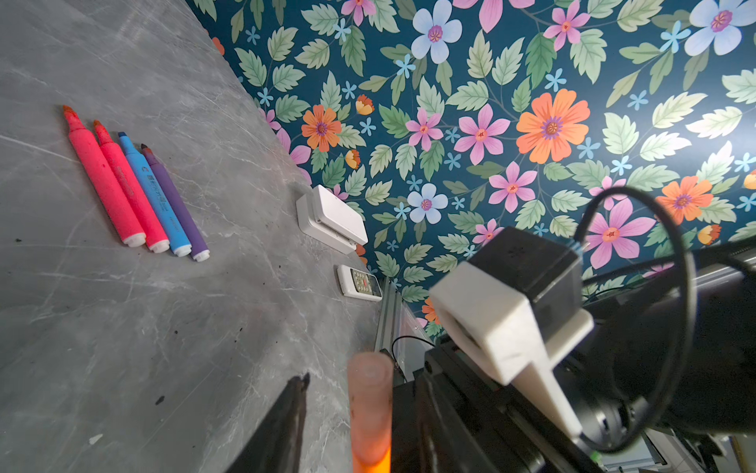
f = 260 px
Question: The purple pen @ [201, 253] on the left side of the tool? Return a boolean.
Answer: True

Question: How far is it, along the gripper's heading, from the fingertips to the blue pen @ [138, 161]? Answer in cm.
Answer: Close to 18.9 cm.

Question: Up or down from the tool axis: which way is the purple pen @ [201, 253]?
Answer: Move the gripper down.

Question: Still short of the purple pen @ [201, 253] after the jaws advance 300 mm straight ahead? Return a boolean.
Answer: False

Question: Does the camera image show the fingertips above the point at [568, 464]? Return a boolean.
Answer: True.

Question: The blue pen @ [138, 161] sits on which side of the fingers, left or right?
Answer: Left, no doubt.

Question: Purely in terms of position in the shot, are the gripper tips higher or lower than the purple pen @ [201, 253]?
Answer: The gripper tips are lower in the shot.

